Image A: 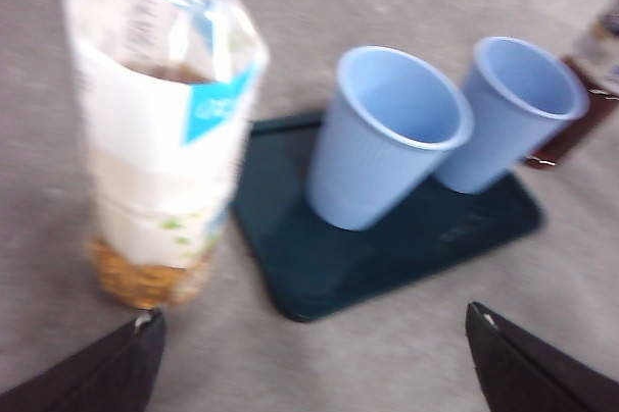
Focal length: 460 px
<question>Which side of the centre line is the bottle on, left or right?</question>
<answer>left</answer>
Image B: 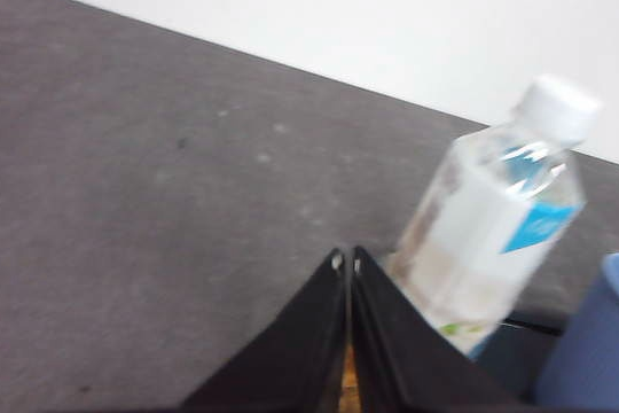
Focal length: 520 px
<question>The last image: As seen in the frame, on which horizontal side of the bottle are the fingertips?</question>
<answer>left</answer>
